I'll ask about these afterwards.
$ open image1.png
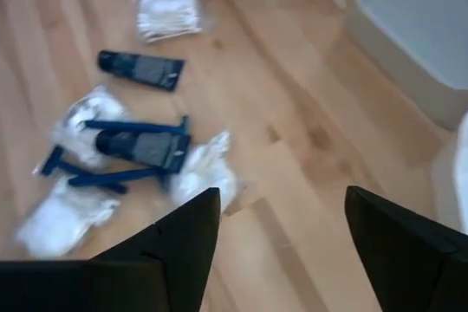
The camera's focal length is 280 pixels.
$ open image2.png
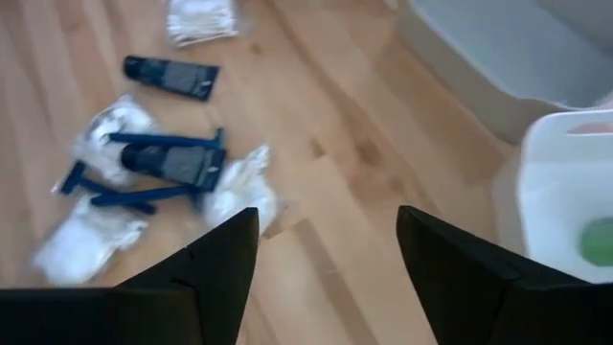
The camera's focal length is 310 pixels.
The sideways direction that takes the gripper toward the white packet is left.
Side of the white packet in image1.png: left.
